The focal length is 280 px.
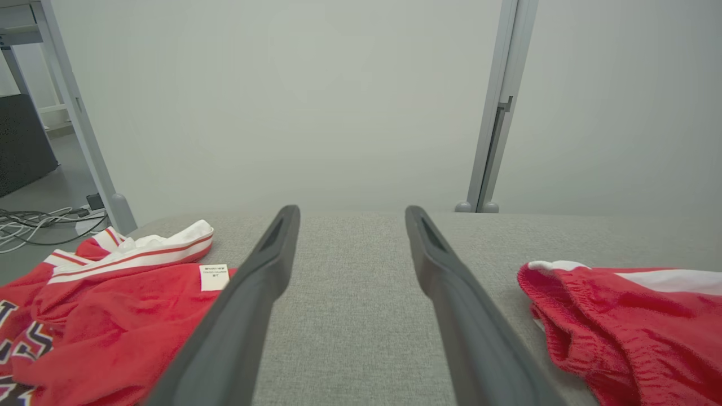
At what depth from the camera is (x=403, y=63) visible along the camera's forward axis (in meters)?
0.58

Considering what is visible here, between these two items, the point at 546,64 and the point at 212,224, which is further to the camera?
the point at 546,64

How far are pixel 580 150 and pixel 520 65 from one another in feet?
0.86

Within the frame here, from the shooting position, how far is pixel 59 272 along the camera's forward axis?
0.740ft

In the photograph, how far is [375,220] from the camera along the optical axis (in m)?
0.40

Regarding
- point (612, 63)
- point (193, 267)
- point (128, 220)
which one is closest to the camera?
point (193, 267)

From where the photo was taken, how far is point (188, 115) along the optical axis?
655mm

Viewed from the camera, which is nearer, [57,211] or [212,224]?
[212,224]

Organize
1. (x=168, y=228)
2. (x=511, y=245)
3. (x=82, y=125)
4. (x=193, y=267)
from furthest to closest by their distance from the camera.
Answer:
(x=82, y=125), (x=168, y=228), (x=511, y=245), (x=193, y=267)

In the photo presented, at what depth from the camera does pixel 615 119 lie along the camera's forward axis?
607mm

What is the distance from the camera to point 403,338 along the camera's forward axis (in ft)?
0.73

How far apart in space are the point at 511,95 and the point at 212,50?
0.67 metres

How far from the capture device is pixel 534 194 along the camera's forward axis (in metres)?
0.70

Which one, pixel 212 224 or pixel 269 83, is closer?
pixel 212 224

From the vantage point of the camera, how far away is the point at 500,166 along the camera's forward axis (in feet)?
2.22

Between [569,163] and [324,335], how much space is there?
718mm

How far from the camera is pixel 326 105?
0.63 m

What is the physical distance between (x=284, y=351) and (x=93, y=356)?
0.13 metres

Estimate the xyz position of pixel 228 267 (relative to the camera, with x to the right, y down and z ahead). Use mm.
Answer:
(-147, 79, 303)

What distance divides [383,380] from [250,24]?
0.67 meters

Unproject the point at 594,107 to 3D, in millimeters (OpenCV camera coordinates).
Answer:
(521, -200, 598)

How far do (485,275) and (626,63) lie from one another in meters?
0.63

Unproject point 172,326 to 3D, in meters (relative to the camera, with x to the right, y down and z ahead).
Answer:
(-0.131, 0.090, 0.186)
